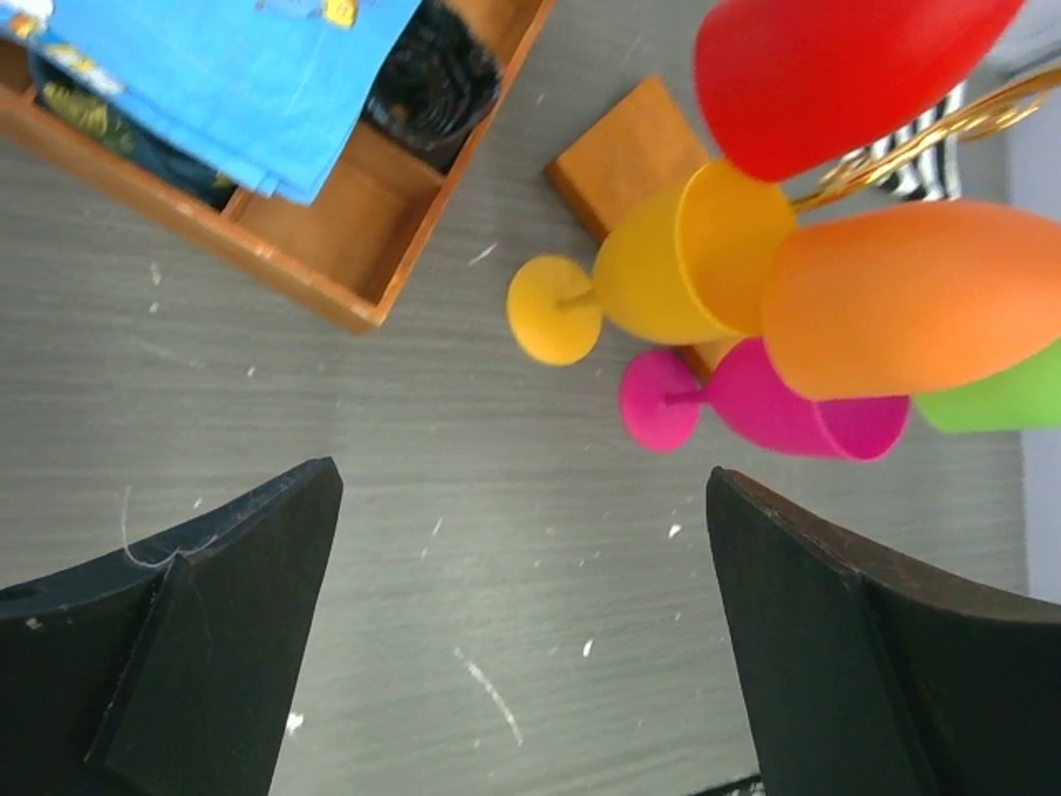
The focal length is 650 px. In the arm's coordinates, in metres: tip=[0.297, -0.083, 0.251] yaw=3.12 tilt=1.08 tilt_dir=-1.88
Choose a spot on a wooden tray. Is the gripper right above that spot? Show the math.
Wooden tray: pixel (340, 256)
Spot straight below the gripper: (319, 475)
Offset right in the image ≈ 0.004 m
Offset up in the image ≈ 0.124 m
Image right, in the arm's axes = (cos(yaw), sin(yaw)) = (cos(3.12), sin(3.12)) = (-1.000, 0.022)
Image up, in the arm's axes = (-sin(yaw), cos(yaw)) = (-0.022, -1.000)
Move = offset right * image right + offset up * image up = 0.004 * (-1.000, 0.022) + 0.124 * (-0.022, -1.000) = (-0.007, -0.124) m
Goal = tip + move = (0.297, -0.083) + (-0.007, -0.124) = (0.290, -0.207) m
Distance to move = sqrt((-0.007)^2 + (-0.124)^2) = 0.124 m
Lined up (within 0.02 m)? 0.124 >= 0.02, so no
